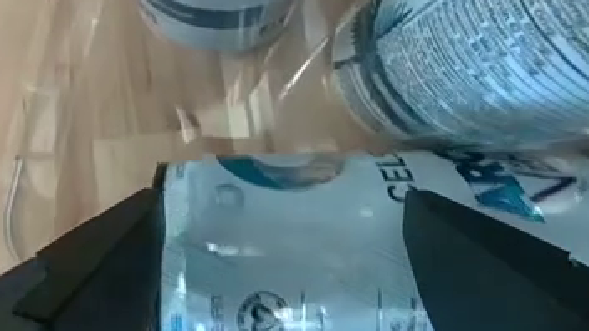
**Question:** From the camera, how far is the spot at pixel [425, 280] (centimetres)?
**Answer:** 10.1

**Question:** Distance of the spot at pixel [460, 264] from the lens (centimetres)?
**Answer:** 8.9

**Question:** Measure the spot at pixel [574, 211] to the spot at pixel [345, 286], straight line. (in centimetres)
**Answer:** 5.3

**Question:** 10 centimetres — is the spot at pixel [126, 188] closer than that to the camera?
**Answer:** No

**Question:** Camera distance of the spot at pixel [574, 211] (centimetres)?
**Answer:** 12.2

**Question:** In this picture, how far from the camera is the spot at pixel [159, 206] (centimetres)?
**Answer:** 10.0

